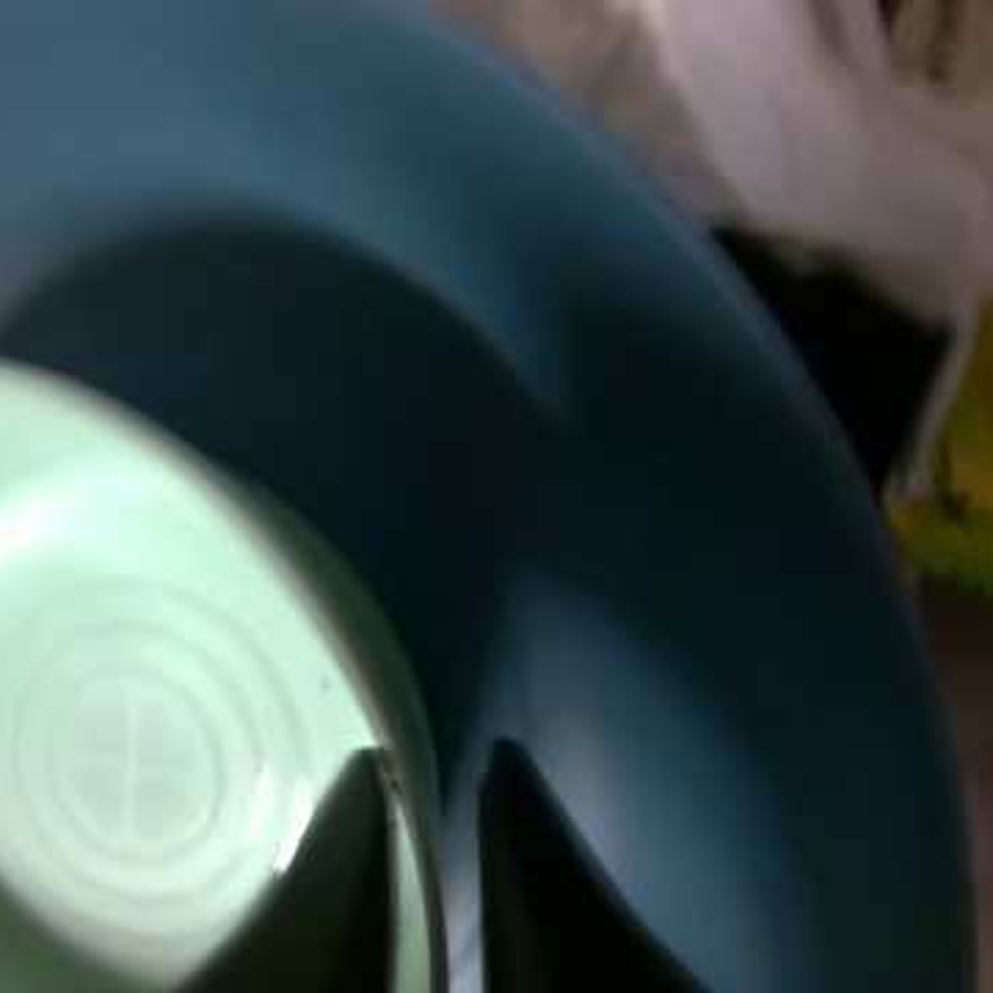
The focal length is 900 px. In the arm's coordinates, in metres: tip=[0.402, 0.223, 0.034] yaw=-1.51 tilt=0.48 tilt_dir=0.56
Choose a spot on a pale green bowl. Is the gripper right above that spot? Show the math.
Pale green bowl: at (42, 688)
Going straight down, the gripper lands at: (471, 741)
Offset right in the picture: about -0.068 m
Offset up in the picture: about 0.002 m
Picture right, in the arm's axes = (cos(yaw), sin(yaw)) = (cos(-1.51), sin(-1.51)) = (0.061, -0.998)
Picture up, in the arm's axes = (-sin(yaw), cos(yaw)) = (0.998, 0.061)
Move = offset right * picture right + offset up * picture up = -0.068 * (0.061, -0.998) + 0.002 * (0.998, 0.061) = (-0.002, 0.068) m
Goal = tip + move = (0.402, 0.223) + (-0.002, 0.068) = (0.400, 0.291) m
Length of the move = sqrt((-0.002)^2 + 0.068^2) = 0.068 m
Lined up (within 0.02 m)? 0.068 >= 0.02, so no
